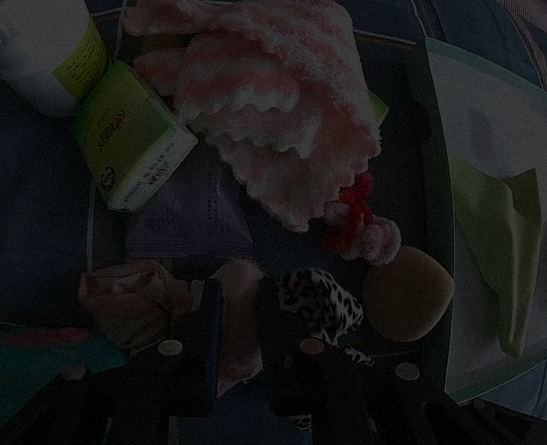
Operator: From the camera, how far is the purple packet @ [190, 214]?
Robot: 140 millimetres
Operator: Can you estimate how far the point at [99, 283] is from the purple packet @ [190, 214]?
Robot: 54 millimetres
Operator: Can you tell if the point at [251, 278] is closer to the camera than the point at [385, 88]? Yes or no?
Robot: yes
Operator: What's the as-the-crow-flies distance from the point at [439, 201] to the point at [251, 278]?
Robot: 119 millimetres
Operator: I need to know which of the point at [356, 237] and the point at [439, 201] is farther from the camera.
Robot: the point at [439, 201]
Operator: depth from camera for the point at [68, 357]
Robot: 87 millimetres
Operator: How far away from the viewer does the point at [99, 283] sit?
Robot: 126 millimetres
